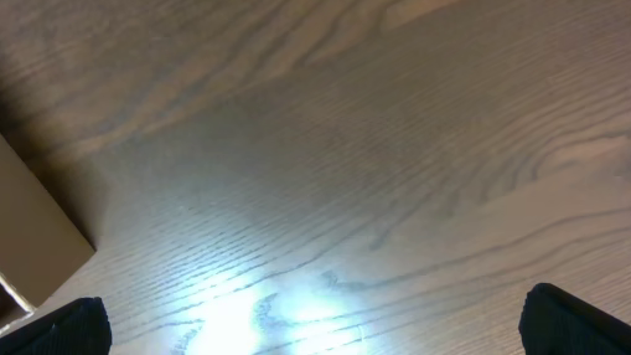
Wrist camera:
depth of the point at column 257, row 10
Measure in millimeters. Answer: About 326 mm from the camera.
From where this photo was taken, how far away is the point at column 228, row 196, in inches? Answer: Roughly 13.9 in from the viewpoint.
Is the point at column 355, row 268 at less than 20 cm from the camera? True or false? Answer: false
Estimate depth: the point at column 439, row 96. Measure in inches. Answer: It's roughly 14.1 in from the lens.
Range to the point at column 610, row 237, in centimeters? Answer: Its depth is about 40.6 cm.
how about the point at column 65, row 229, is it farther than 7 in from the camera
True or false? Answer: true
